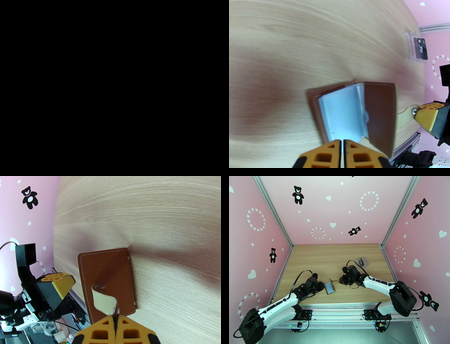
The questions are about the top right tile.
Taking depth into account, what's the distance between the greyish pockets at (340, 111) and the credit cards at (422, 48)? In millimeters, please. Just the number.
403

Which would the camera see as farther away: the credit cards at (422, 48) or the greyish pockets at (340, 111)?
credit cards

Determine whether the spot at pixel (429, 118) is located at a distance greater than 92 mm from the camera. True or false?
True

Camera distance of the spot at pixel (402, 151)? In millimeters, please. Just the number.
360

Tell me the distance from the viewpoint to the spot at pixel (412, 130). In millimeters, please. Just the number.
415

